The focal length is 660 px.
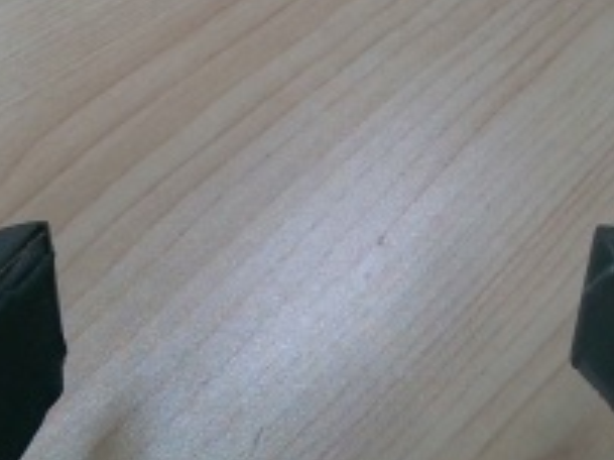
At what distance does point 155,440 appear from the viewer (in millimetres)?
119

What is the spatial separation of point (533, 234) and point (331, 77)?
0.064m

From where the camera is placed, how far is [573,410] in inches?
5.01

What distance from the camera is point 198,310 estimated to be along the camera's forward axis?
0.437 ft

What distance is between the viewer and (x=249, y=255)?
141mm

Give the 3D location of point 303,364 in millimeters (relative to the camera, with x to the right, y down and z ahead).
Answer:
(-1, 27, 128)

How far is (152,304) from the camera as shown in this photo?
13.3 centimetres

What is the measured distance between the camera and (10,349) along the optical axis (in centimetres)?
8.2

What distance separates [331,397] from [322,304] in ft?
0.066

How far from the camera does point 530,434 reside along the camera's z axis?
4.89 inches

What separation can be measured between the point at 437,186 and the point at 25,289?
3.85 inches

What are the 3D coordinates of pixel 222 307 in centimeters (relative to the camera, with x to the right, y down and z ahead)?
(-1.7, 1.6, 13.4)

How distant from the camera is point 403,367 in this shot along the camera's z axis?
0.425 feet

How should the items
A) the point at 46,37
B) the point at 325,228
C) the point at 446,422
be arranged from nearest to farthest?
the point at 446,422 < the point at 325,228 < the point at 46,37

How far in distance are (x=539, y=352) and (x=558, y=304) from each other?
1.2 centimetres

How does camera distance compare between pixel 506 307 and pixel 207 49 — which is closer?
pixel 506 307

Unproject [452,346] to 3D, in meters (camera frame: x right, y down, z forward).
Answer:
(0.029, 0.024, 0.133)

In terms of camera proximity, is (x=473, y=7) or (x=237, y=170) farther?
(x=473, y=7)

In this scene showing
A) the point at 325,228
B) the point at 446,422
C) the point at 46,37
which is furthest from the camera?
the point at 46,37

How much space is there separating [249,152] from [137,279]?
0.135 feet

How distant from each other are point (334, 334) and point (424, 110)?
0.215ft

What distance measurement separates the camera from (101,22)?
176 millimetres

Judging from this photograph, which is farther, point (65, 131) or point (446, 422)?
point (65, 131)
